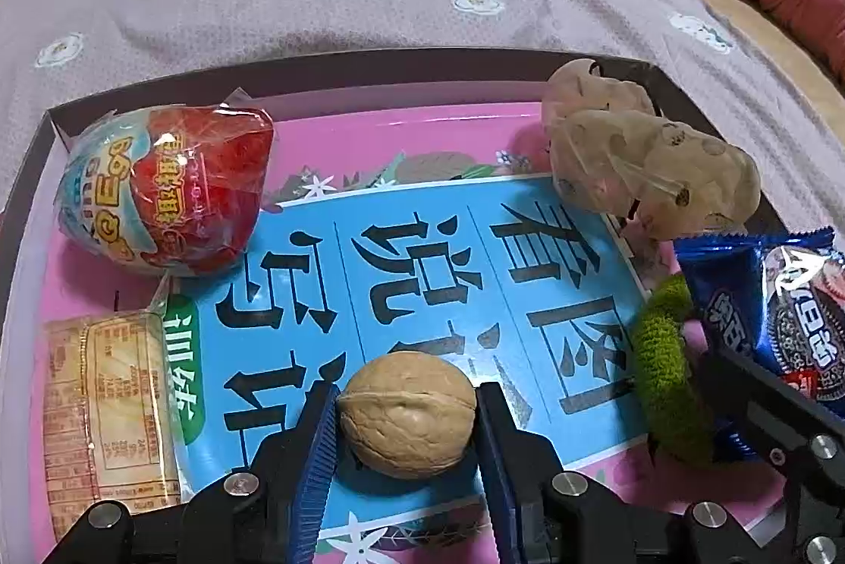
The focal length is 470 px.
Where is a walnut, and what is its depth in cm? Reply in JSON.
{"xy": [407, 412], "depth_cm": 10.5}
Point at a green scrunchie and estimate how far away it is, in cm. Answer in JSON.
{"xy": [673, 369], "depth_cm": 13.0}
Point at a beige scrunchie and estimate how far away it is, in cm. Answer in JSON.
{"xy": [646, 156], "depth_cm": 14.7}
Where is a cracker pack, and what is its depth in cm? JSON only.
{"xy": [104, 414], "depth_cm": 9.4}
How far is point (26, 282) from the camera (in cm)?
12.7
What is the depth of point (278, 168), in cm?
17.9
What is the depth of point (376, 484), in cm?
12.1
